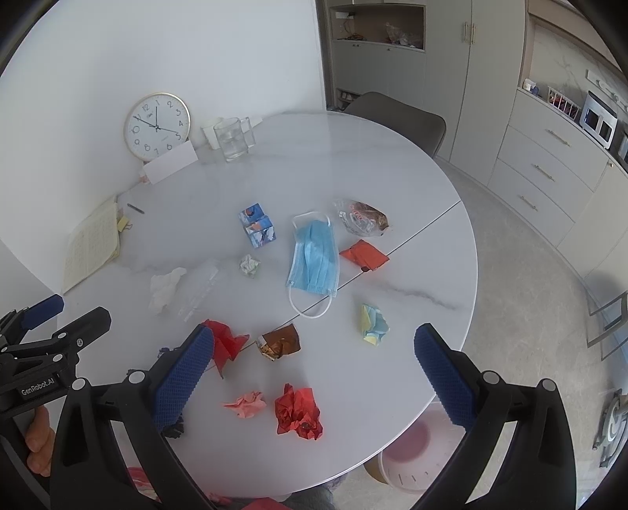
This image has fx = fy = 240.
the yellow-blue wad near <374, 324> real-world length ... 6 centimetres
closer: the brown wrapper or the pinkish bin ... the brown wrapper
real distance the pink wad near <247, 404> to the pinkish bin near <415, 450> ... 61 centimetres
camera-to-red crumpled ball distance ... 26 centimetres
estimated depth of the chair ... 71 centimetres
